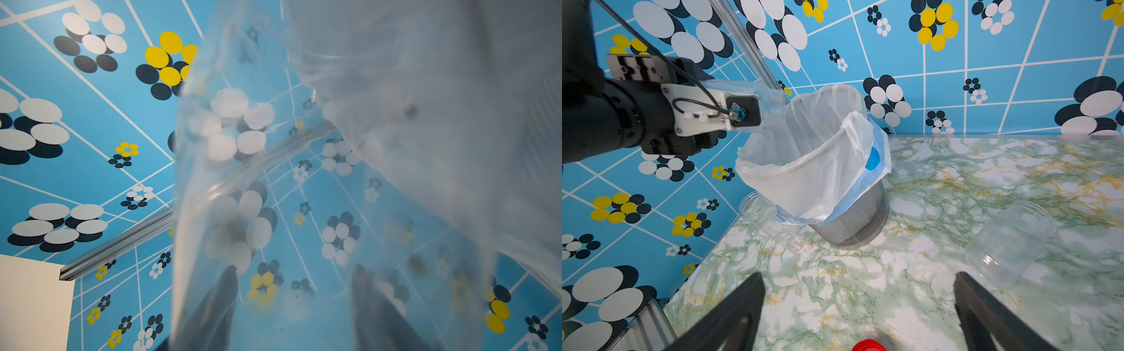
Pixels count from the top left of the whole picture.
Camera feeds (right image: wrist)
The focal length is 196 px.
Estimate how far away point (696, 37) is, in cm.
59.1
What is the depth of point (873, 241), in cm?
44.3
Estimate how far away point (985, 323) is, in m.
0.072
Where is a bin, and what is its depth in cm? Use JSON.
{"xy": [853, 225], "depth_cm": 39.7}
